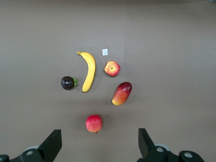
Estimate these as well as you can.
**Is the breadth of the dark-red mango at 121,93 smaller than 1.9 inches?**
nope

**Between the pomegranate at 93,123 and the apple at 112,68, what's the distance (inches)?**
10.1 inches

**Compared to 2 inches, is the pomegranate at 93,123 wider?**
yep

